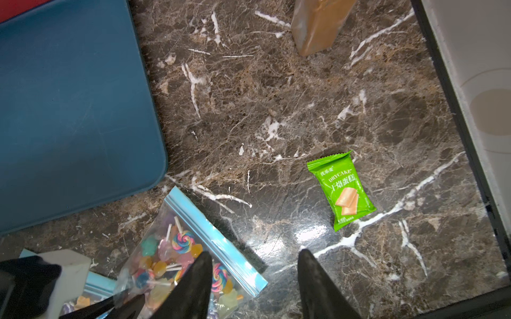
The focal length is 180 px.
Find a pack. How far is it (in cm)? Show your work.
Location: (341, 190)
Edge pixels: (327, 156), (355, 219)
Size in pixels = √((355 - 327)² + (219 - 156)²) = 69 px
Physical size ≈ 7.6 cm
Distance = focal length · physical size / size in pixels = 180 · 7.6 / 69 = 19.8 cm
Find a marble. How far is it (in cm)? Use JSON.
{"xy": [248, 110], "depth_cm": 22.9}
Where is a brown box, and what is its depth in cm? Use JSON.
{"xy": [317, 25], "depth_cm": 16.9}
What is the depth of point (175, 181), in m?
0.236
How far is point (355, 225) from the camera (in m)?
0.221
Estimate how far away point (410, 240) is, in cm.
21.8
